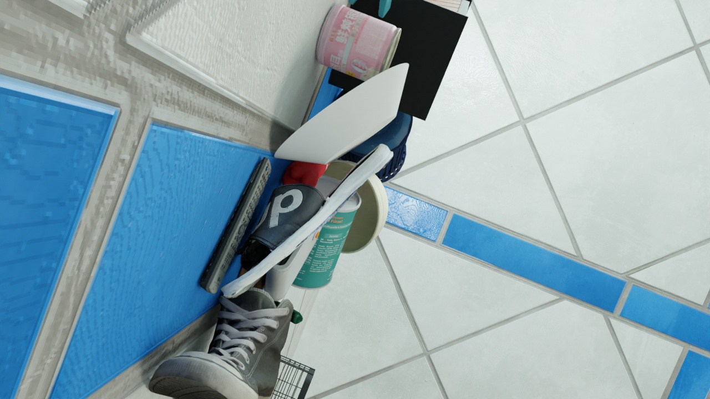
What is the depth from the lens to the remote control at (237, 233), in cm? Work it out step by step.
Edge pixels: (268, 160), (206, 290)
Real span parallel to the image plane ≈ 13.7 cm
Span in the image = √((268 − 206)² + (290 − 160)²) = 144 px
Focal length ≈ 510 px
Distance = focal length × real span / span in the image = 510 × 13.7 / 144 = 48.5 cm
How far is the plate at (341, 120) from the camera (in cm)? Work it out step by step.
Edge pixels: (274, 155), (409, 66)
Real span parallel to the image plane ≈ 17.6 cm
Span in the image = √((409 − 274)² + (155 − 66)²) = 162 px
Distance = focal length × real span / span in the image = 510 × 17.6 / 162 = 55.4 cm
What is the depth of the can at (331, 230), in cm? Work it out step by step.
Edge pixels: (335, 179), (308, 288)
Real span parallel to the image plane ≈ 17.0 cm
Span in the image = √((335 − 308)² + (288 − 179)²) = 112 px
Distance = focal length × real span / span in the image = 510 × 17.0 / 112 = 77.4 cm
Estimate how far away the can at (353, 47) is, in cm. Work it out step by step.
Edge pixels: (320, 30), (392, 58)
Real span parallel to the image plane ≈ 8.5 cm
Span in the image = √((392 − 320)² + (58 − 30)²) = 77 px
Distance = focal length × real span / span in the image = 510 × 8.5 / 77 = 56.3 cm
